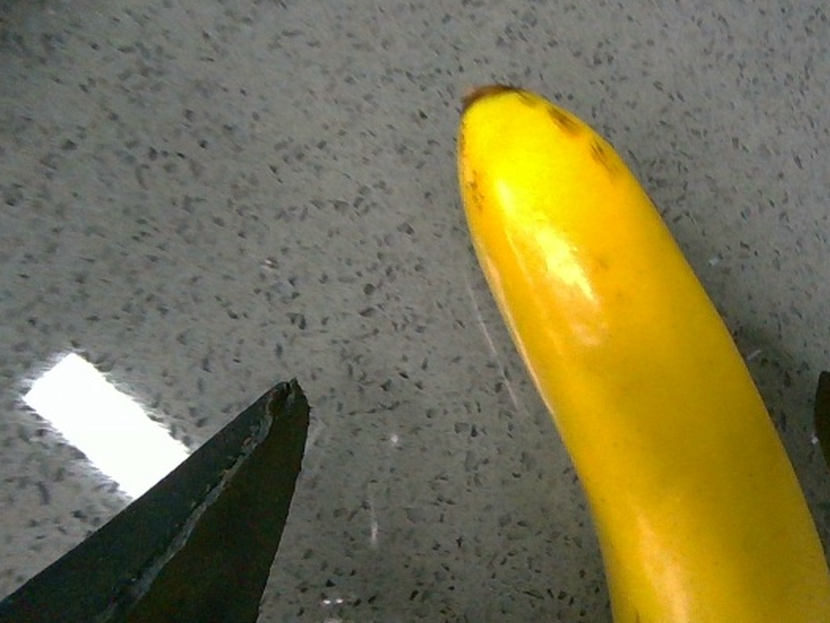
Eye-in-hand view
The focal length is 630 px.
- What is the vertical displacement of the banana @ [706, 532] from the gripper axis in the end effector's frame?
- Down: 18 millimetres.
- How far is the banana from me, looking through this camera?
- Approximately 99 millimetres.
